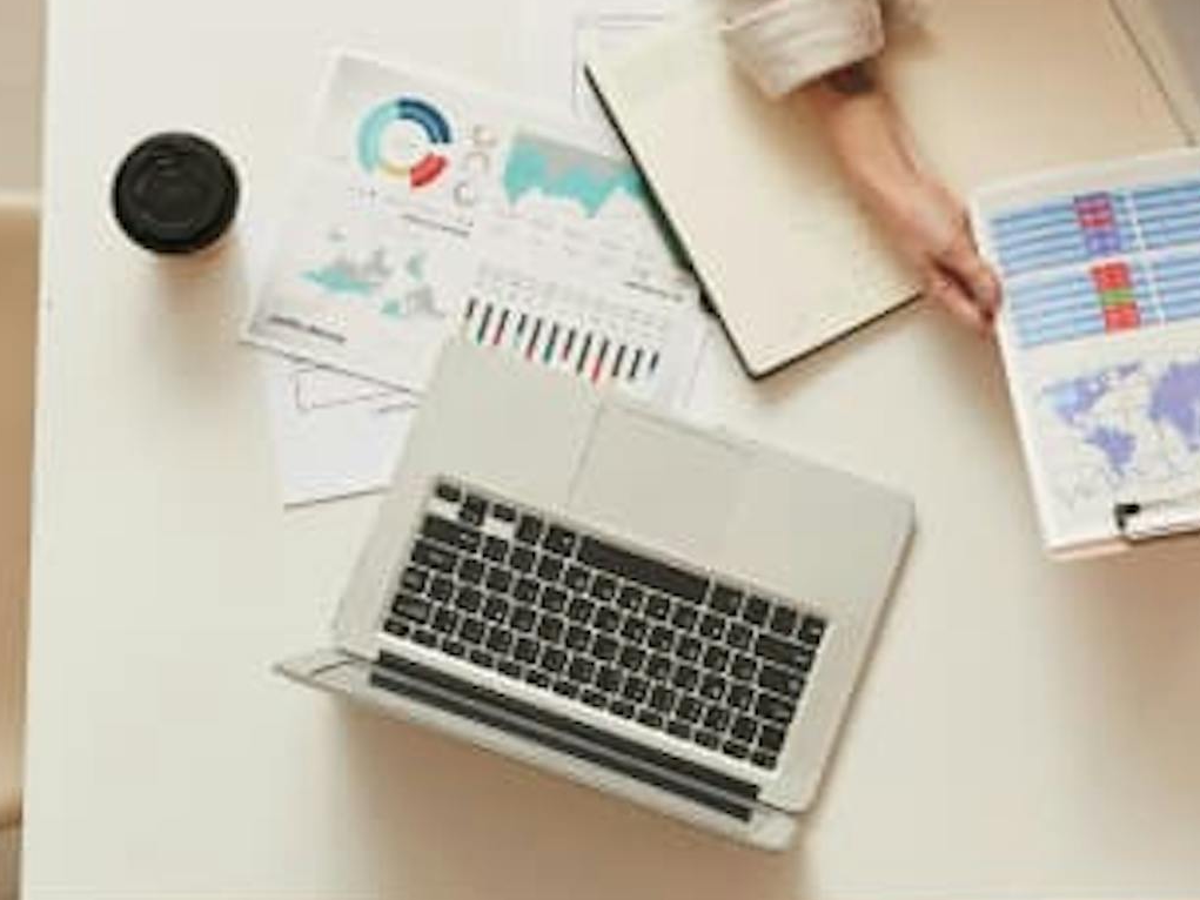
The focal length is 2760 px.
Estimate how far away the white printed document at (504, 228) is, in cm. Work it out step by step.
Endpoints: (243, 326), (708, 326)
Actual span ~ 31.3 cm
Span in pixels = 708 - 243 = 465 px
Distance from the camera = focal length * actual span / span in pixels = 2760 * 31.3 / 465 = 185.8 cm
